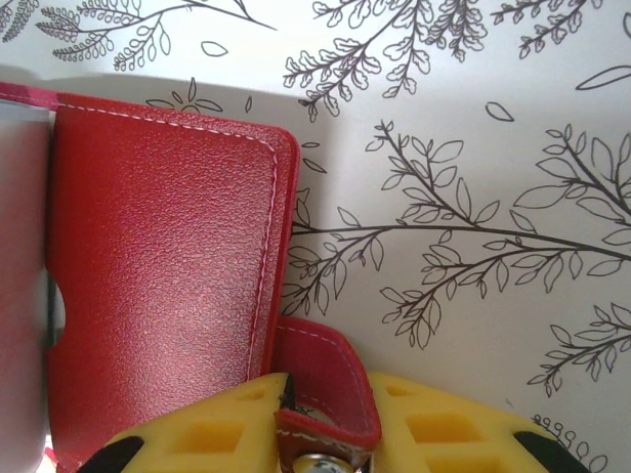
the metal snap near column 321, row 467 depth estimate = 0.067m
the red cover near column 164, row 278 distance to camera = 0.090m
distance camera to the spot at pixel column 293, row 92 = 0.085m
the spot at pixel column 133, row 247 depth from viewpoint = 0.091m
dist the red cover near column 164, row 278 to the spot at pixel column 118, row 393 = 0.035m
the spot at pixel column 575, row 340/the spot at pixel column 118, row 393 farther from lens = the spot at pixel column 118, row 393
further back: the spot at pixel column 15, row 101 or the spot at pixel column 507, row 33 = the spot at pixel column 15, row 101
